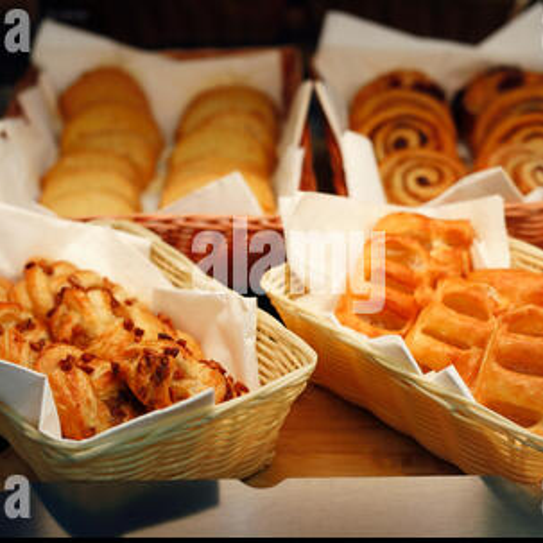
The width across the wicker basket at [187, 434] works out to 0.18 metres.
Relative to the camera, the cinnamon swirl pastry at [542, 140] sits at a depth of 1.22 metres.
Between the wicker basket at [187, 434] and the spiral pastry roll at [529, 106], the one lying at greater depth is the spiral pastry roll.
